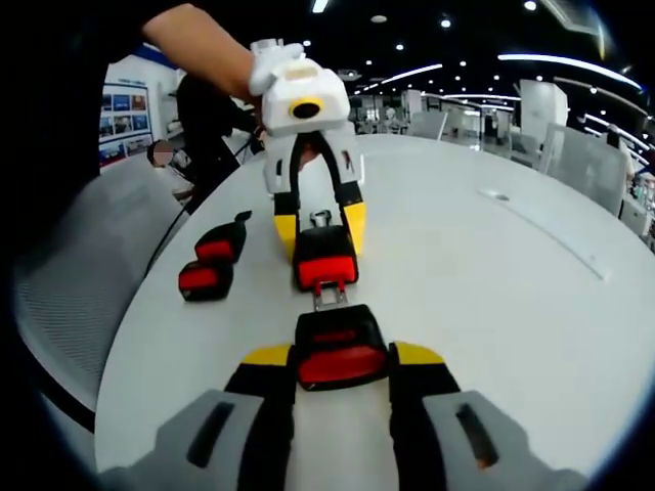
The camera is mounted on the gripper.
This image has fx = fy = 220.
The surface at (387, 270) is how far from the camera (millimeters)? approximately 192 millimeters
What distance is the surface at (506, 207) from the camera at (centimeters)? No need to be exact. approximately 29 centimeters
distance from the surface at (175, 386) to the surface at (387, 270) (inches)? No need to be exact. approximately 8 inches
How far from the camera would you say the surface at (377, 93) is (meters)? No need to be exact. approximately 5.11 meters
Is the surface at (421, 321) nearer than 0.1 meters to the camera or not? no
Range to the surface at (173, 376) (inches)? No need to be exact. approximately 4 inches
